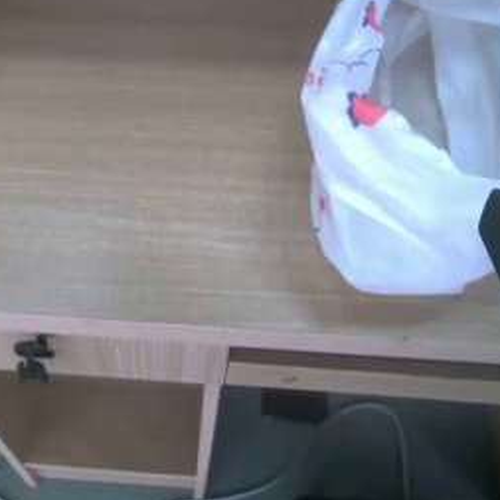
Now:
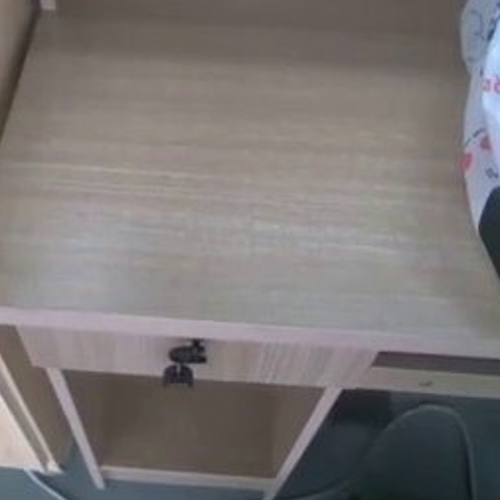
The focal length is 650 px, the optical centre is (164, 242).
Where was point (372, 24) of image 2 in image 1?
[251, 21]
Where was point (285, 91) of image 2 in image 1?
[152, 88]
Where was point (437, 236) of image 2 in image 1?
[282, 230]
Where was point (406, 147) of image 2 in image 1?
[264, 142]
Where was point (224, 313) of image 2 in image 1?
[55, 306]
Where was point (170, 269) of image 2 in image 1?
[9, 264]
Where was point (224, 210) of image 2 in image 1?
[71, 205]
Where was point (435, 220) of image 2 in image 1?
[282, 214]
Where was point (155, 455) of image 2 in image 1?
[80, 452]
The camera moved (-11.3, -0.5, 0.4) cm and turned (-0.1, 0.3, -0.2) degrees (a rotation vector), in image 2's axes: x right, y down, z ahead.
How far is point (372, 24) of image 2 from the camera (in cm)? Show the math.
Same point in image 1: (251, 21)
Lens distortion: small
Without the rotation = (251, 21) rotated by (0.1, -0.3, 0.2) degrees = (248, 20)
Shift in x = 248 - 372 = -124 px
Pixels from centre = 248 - 164 = 84 px
Depth = (focal length * move right - pixels from centre * move ahead) / shift = (650 * (-11.3) - 84 * 0.4) / (-124) = (-7345 - 33.6) / (-124) = -7378.6 / (-124) = 59.5 cm
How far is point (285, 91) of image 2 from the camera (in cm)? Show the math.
Same point in image 1: (152, 88)
Lens distortion: small
Without the rotation = (152, 88) rotated by (0.1, -0.3, 0.2) degrees = (149, 87)
Shift in x = 149 - 285 = -136 px
Pixels from centre = 149 - 164 = -15 px
Depth = (focal length * move right - pixels from centre * move ahead) / shift = (650 * (-11.3) - (-15) * 0.4) / (-136) = (-7345 - (-6)) / (-136) = -7339 / (-136) = 54.0 cm
